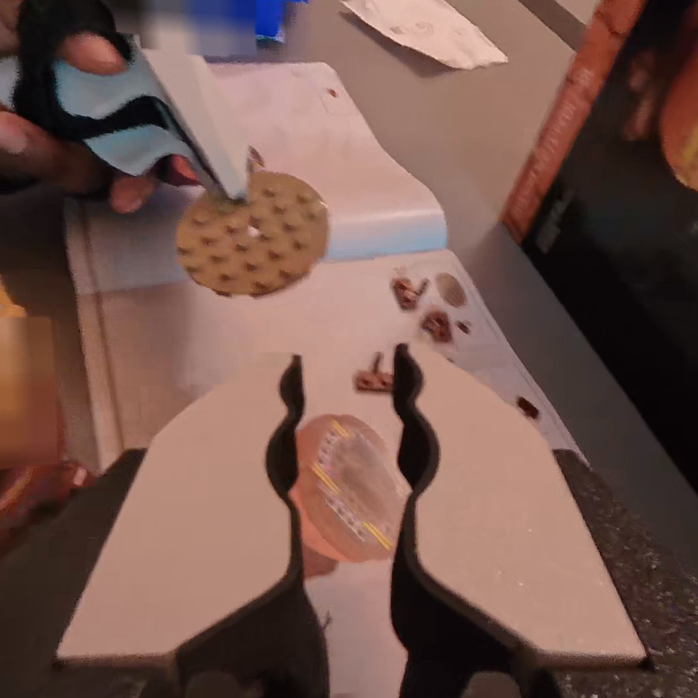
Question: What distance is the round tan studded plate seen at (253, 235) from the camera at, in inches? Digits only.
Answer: 6.7

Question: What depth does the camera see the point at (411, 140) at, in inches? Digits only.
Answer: 13.9

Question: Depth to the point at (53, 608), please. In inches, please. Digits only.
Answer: 2.6

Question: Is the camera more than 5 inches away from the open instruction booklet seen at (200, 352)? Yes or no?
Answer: Yes

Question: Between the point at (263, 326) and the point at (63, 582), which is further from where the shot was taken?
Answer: point at (263, 326)

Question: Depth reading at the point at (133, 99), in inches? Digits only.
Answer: 7.4

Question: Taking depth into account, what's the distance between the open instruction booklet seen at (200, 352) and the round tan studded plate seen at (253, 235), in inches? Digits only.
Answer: 2.7

